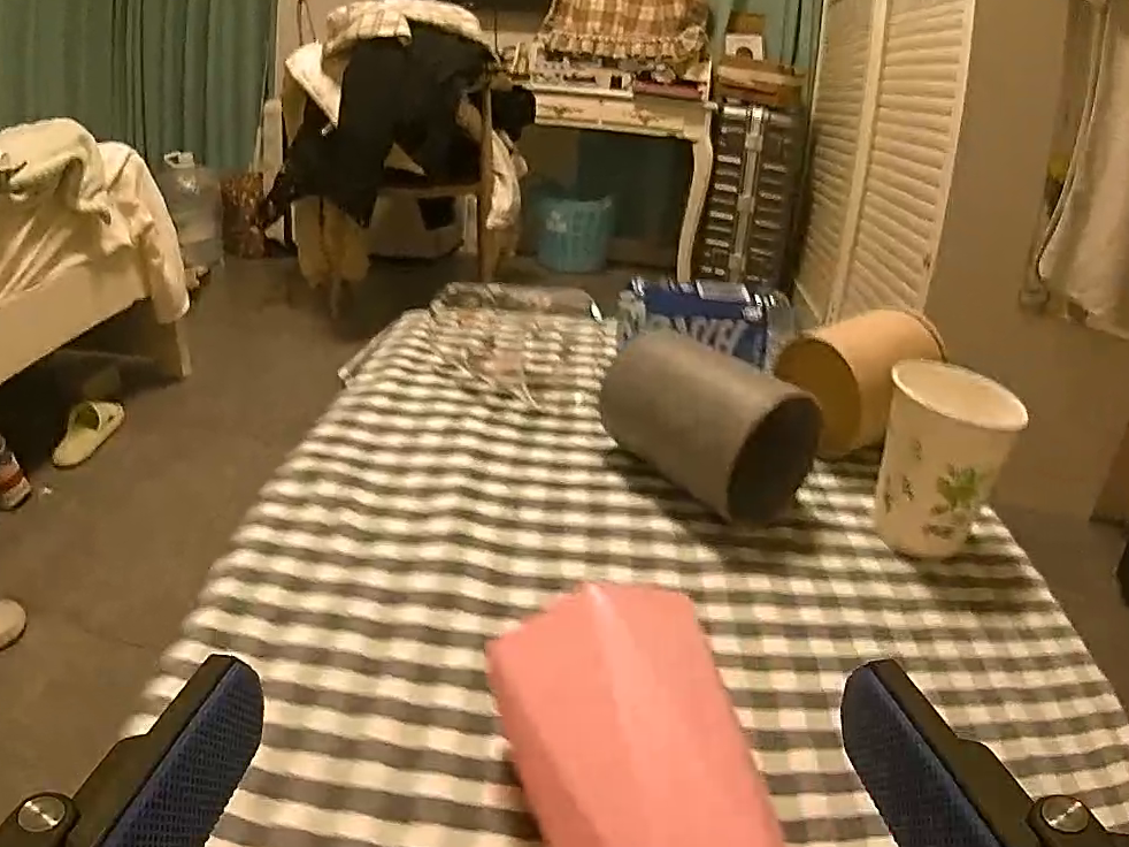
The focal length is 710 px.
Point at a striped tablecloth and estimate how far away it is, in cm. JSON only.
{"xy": [393, 550], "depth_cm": 29.9}
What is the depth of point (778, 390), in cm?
30.5
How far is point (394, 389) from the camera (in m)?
0.428
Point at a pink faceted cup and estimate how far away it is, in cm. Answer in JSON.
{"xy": [646, 780], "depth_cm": 15.1}
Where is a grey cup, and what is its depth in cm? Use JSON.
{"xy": [715, 424], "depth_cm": 30.8}
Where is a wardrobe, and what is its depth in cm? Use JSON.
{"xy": [911, 21], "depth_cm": 137.9}
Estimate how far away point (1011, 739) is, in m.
0.217
